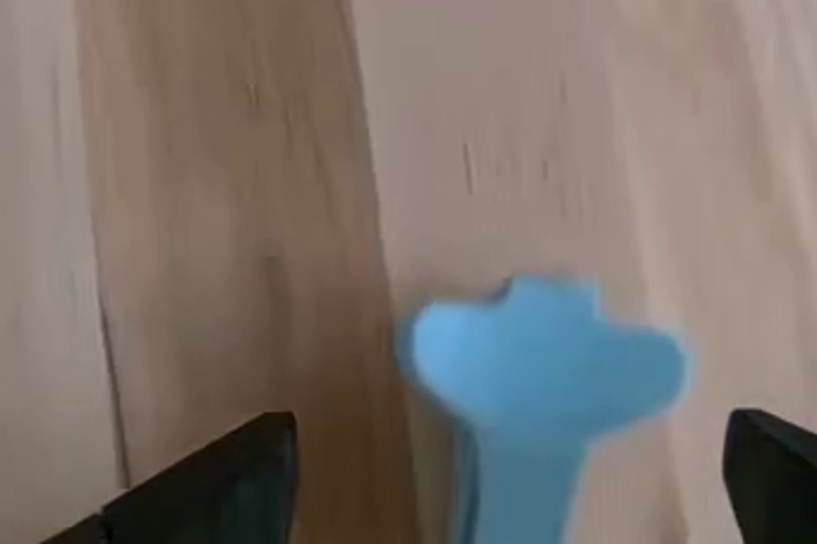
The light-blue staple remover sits 0.4 inches from the gripper's fingertips.
